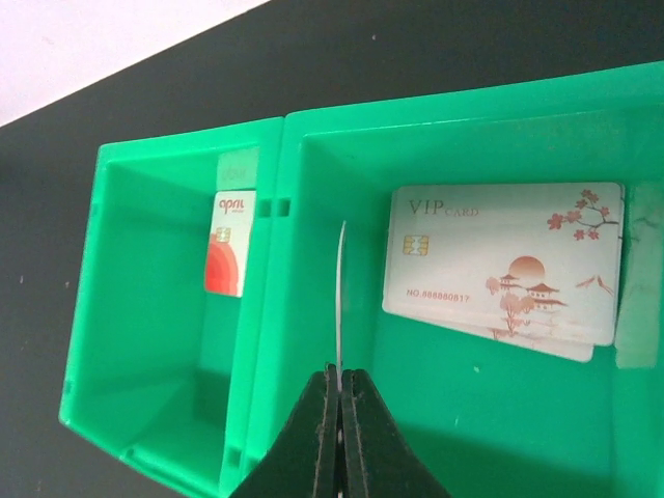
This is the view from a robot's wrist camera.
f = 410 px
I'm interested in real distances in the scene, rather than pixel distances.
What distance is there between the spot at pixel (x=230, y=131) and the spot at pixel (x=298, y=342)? 88 millimeters
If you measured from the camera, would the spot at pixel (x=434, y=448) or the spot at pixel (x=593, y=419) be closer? The spot at pixel (x=593, y=419)
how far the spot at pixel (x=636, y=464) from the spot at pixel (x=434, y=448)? 75 millimeters
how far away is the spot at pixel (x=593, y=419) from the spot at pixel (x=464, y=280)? 69 millimeters
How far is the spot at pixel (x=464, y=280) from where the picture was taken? 171 millimeters
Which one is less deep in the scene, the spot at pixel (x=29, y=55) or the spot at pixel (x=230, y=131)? The spot at pixel (x=230, y=131)
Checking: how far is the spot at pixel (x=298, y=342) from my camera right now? 145 millimeters
